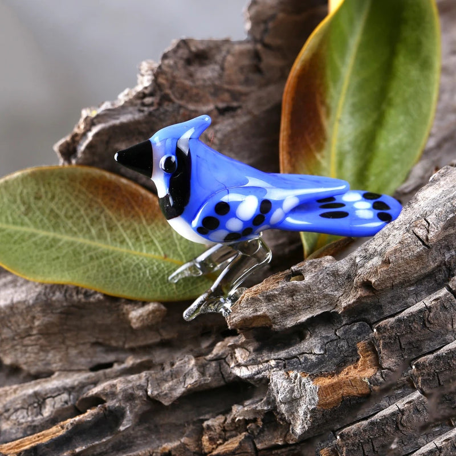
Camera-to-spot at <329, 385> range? I'd estimate 12.1cm.
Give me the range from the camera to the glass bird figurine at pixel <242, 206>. It's 13.0cm away.
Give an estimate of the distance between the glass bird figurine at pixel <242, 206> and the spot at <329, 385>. Somewhere around 3.4cm.
